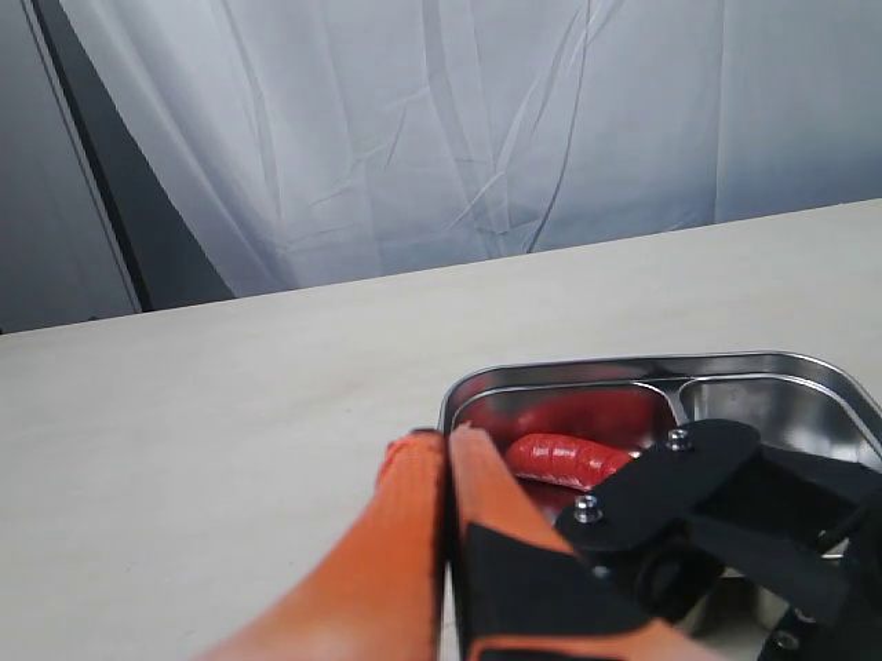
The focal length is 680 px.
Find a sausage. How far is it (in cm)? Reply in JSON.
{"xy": [558, 460], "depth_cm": 39.4}
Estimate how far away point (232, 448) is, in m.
0.475
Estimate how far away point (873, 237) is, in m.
0.661
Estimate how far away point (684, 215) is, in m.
0.821
